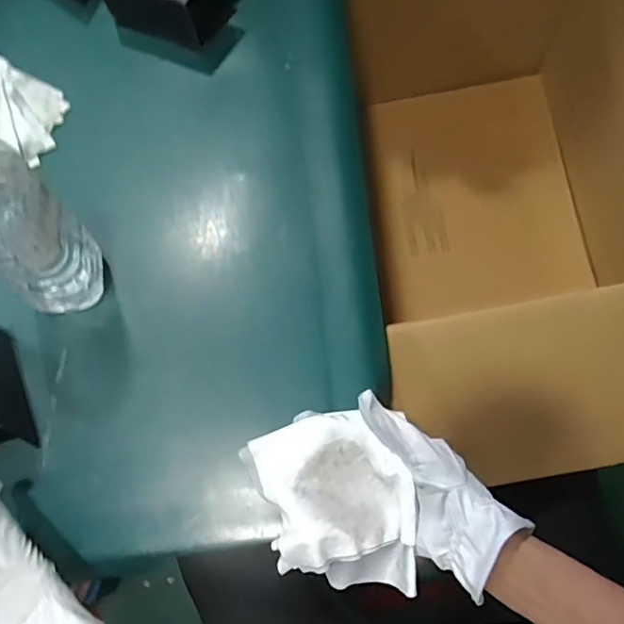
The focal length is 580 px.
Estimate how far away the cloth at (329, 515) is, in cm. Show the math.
Endpoints: (342, 411), (341, 590)
Real size: about 13.3 cm
Size in pixels = sqrt((342 - 341)^2 + (590 - 411)^2) = 179 px
Distance from the camera = focal length * real size / size in pixels = 580 * 13.3 / 179 = 43.1 cm
